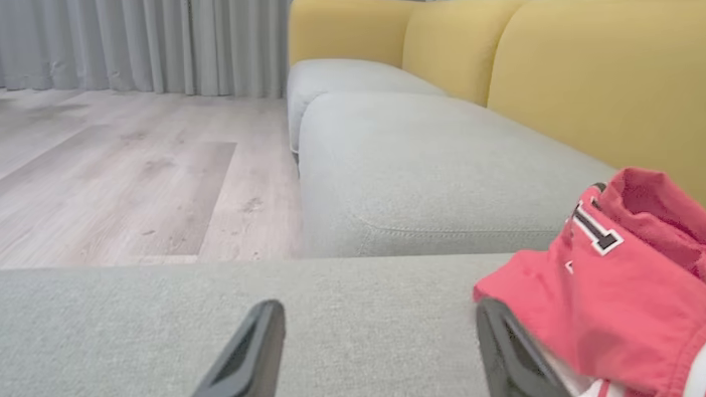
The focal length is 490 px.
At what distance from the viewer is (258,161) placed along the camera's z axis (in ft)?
6.817

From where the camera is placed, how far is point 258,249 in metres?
1.285

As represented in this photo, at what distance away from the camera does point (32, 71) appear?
11.232ft

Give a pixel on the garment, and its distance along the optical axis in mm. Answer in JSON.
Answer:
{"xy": [659, 336], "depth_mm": 189}

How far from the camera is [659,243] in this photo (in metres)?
0.242

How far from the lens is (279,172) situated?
1.959 m

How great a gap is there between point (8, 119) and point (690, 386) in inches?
119.56

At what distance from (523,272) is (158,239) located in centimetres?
118.3

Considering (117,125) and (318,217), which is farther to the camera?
(117,125)

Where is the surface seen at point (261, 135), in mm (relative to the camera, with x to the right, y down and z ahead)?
(-450, -307, 2544)

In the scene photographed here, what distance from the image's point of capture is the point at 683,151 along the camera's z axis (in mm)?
810

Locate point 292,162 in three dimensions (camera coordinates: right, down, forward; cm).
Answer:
(-25.2, -14.5, 211.4)

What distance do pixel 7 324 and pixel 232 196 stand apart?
136.3 centimetres

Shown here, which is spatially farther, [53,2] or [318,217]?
[53,2]

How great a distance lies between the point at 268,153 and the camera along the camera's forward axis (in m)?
2.214

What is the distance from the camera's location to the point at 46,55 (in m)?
3.412

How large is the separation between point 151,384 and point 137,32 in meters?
3.655

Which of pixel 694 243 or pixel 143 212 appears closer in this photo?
pixel 694 243
